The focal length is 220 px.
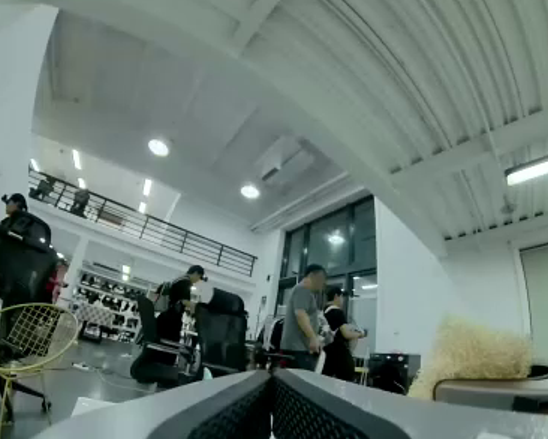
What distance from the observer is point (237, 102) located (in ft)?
16.307

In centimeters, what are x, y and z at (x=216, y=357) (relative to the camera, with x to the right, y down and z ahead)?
(-38.6, 90.3, 129.6)

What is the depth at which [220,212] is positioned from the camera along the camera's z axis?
23.591 ft

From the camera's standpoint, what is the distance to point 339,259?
5.051 meters

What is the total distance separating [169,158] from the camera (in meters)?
6.275

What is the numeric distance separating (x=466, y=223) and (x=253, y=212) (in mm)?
5767

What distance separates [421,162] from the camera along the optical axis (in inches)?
78.37

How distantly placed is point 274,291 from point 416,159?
16.295 feet

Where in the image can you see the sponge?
(476, 354)

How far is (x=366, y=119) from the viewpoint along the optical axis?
1807mm

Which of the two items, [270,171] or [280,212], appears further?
[280,212]

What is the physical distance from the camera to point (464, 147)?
1656 mm

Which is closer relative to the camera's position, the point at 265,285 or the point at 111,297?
the point at 111,297

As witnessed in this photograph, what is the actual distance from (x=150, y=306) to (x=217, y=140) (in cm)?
511.2

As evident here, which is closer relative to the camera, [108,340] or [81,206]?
[108,340]

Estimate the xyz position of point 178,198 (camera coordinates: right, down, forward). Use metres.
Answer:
(-2.833, -0.678, 6.550)

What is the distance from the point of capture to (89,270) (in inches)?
178.17

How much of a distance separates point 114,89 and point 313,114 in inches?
224.77
